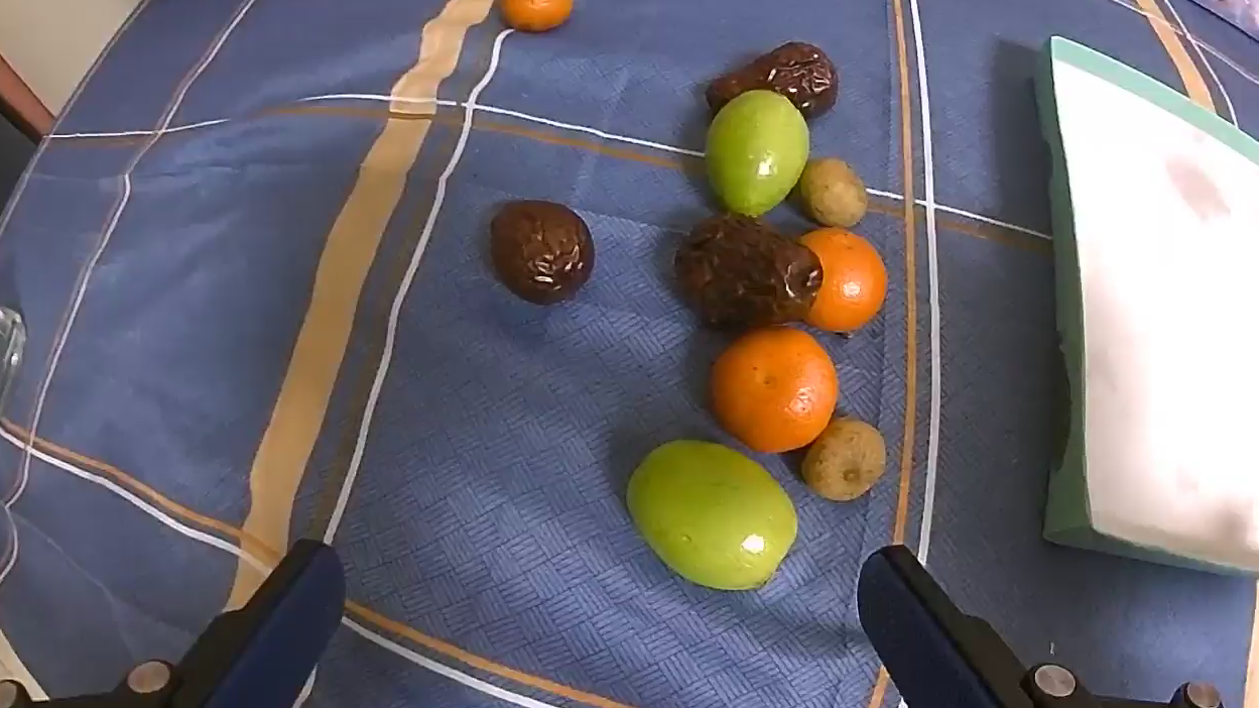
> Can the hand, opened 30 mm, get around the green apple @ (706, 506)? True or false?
False.
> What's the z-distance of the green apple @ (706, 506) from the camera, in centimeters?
~15.7 cm.
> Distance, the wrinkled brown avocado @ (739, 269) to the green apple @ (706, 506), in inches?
~2.8 in.
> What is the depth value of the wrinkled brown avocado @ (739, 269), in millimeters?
~179 mm.
